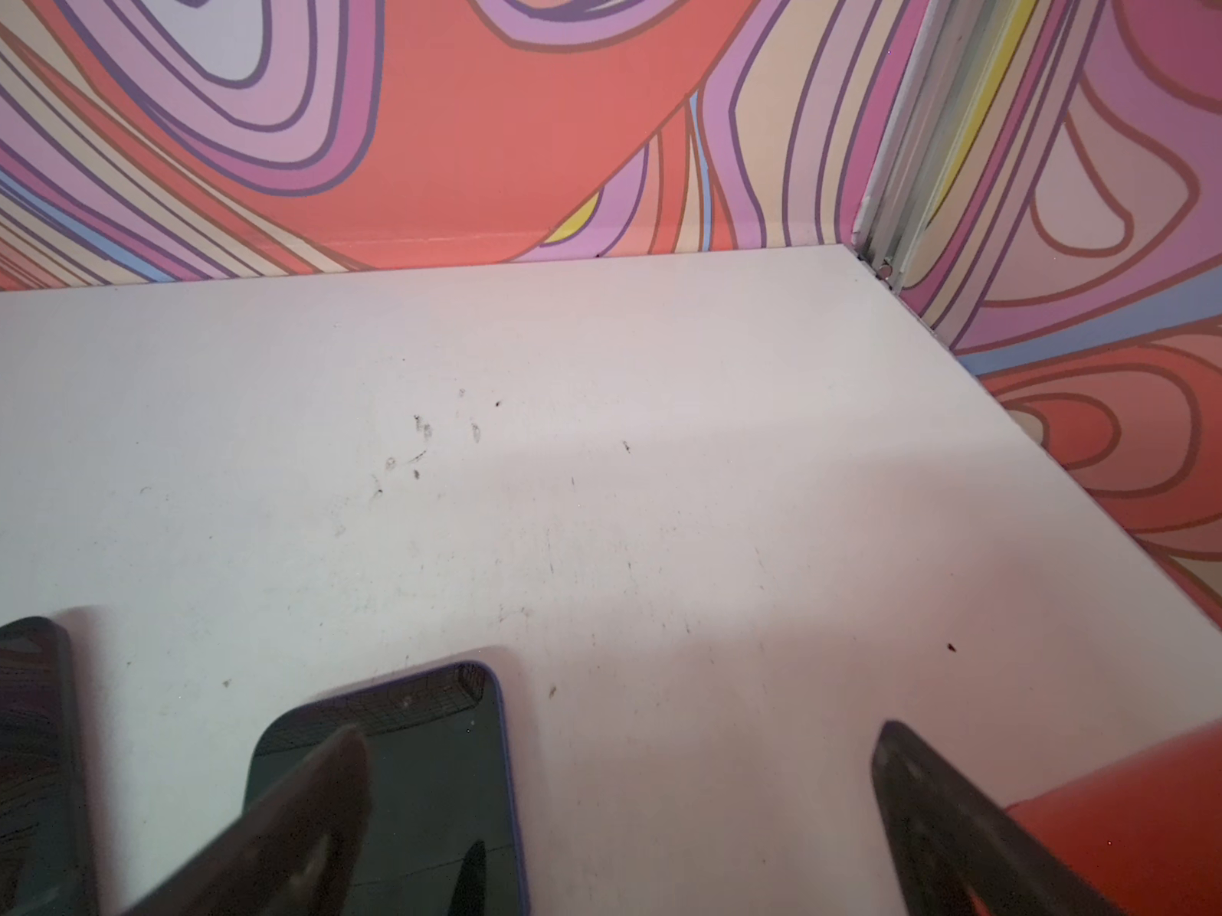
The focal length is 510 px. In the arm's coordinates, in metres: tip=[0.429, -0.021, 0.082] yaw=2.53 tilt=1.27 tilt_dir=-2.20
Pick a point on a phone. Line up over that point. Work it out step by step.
Phone: at (30, 783)
Where the gripper would land: (617, 849)
Error right in the image ~ -0.169 m
Error up in the image ~ 0.011 m
Image right, in the arm's axes = (cos(yaw), sin(yaw)) = (cos(2.53), sin(2.53)) = (-0.819, 0.574)
Image up, in the arm's axes = (-sin(yaw), cos(yaw)) = (-0.574, -0.819)
Move = error right * image right + error up * image up = -0.169 * (-0.819, 0.574) + 0.011 * (-0.574, -0.819) = (0.132, -0.106) m
Target = tip + move = (0.429, -0.021) + (0.132, -0.106) = (0.561, -0.127) m
Distance to move = sqrt(0.132**2 + (-0.106)**2) = 0.169 m
Lined up before the move (within 0.02 m)? 0.169 >= 0.02, so no
